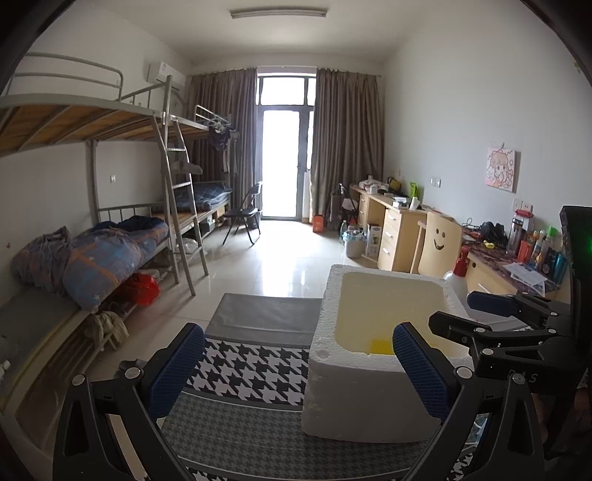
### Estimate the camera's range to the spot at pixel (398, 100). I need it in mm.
Maybe 2506 millimetres.

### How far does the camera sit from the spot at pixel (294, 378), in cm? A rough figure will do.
I'd estimate 32 centimetres.

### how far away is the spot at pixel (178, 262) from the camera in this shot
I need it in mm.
About 2101 millimetres from the camera.

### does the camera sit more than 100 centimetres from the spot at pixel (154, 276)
yep

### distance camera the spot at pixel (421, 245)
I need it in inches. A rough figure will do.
I'd say 55 inches.

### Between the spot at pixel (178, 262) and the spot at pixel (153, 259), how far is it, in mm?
281 millimetres or so.

